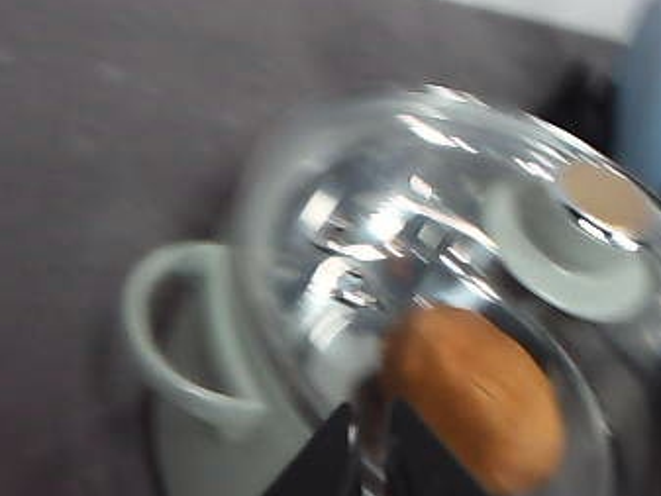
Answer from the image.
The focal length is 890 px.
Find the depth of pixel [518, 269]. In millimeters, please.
322 millimeters
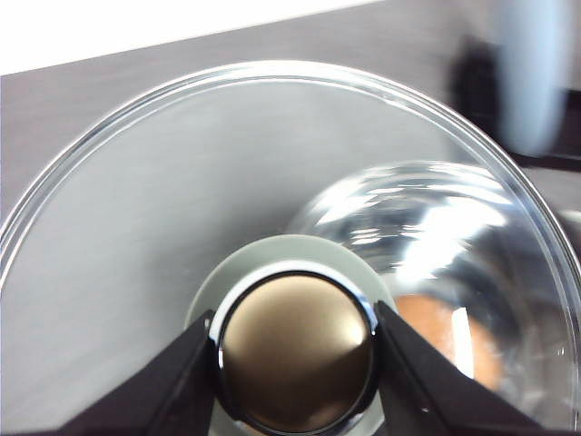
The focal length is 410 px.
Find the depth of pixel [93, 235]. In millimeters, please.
451 millimeters
